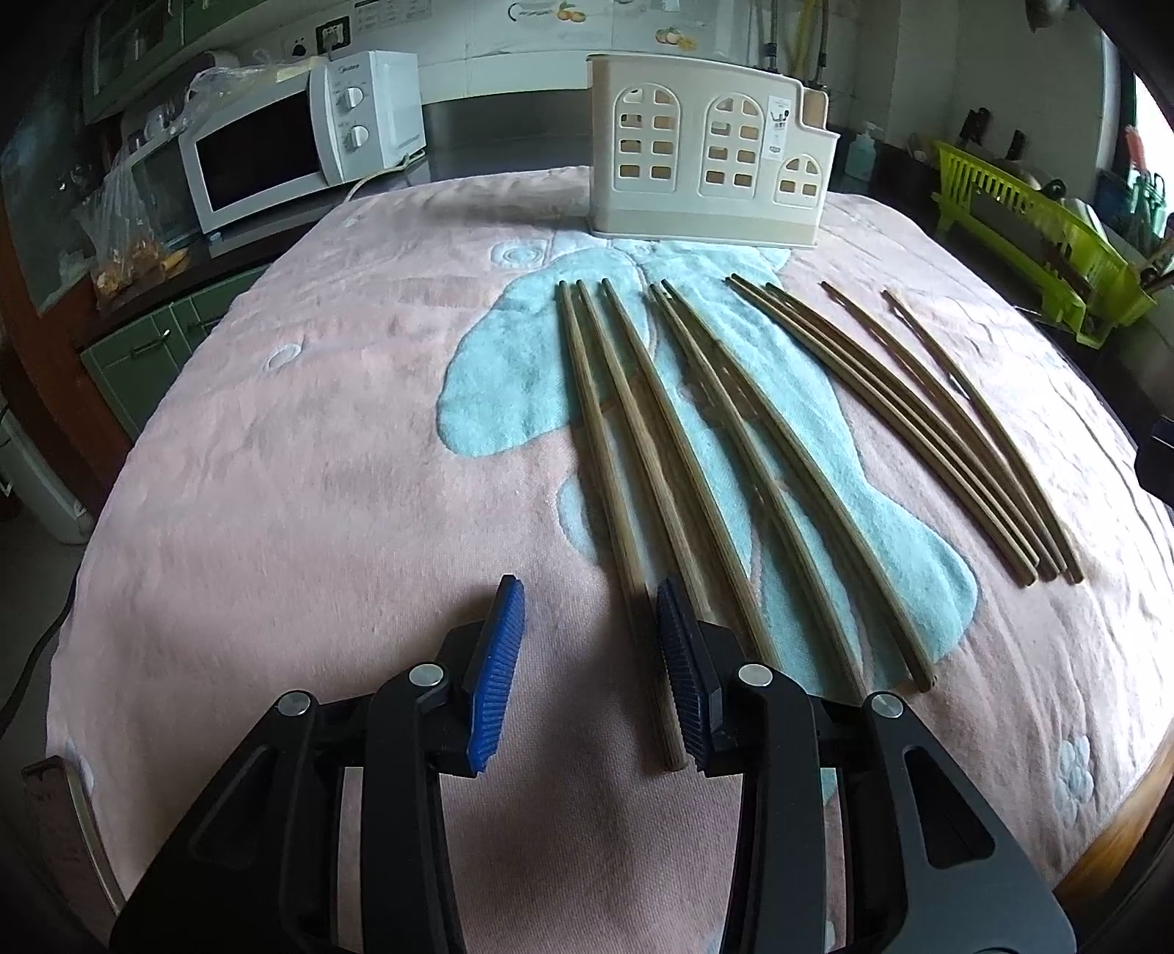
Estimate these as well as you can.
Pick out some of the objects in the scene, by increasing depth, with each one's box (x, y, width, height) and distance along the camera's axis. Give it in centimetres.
1. wooden chopstick: [557, 282, 131, 489]; 11.3 cm
2. wooden chopstick: [576, 280, 136, 337]; 13.3 cm
3. white plastic basket: [588, 53, 251, 194]; 24.7 cm

